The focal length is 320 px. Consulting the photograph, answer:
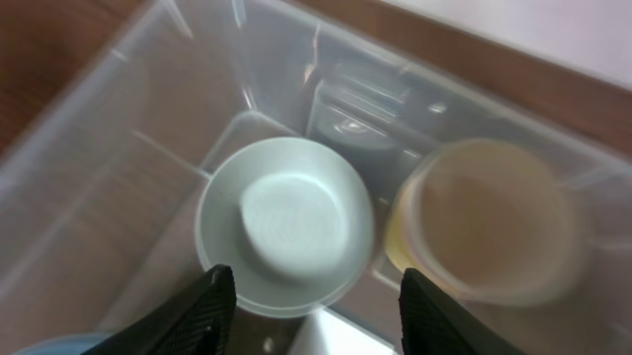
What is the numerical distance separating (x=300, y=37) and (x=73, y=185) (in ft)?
0.496

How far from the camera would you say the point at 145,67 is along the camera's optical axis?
0.597 feet

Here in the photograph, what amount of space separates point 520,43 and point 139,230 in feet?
1.333

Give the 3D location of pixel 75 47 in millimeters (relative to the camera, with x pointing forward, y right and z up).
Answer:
(326, -244, 132)

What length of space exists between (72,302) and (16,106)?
21.3 centimetres

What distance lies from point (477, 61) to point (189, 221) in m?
0.320

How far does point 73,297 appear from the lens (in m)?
0.217

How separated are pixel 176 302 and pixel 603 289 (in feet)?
0.587

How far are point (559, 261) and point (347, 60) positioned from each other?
143mm

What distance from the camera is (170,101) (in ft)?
0.697

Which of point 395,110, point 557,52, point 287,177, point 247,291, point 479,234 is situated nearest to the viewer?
point 479,234

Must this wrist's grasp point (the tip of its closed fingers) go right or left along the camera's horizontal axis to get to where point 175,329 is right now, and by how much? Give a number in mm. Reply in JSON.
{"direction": "left", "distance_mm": 27}

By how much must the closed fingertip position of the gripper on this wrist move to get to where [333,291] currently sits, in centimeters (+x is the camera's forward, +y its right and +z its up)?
(15.9, 1.6, -5.7)

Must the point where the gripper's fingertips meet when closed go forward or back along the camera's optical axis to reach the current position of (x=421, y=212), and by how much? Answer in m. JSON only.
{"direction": "forward", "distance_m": 0.058}

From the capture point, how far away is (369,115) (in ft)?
0.661

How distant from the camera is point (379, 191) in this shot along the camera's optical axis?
0.279 metres

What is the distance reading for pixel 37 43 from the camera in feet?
1.073

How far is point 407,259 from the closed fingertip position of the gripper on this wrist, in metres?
0.102

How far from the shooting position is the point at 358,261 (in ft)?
0.815

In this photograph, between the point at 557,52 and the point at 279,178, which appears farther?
the point at 557,52

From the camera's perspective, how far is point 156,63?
18.8 centimetres

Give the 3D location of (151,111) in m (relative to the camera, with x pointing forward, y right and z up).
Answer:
(0.202, -0.102, 0.041)

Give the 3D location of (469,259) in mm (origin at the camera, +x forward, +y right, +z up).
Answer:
(146, 72, -38)

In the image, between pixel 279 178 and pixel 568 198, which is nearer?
pixel 568 198

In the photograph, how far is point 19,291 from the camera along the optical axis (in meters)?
0.176

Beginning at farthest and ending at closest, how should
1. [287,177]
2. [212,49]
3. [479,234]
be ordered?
1. [287,177]
2. [212,49]
3. [479,234]
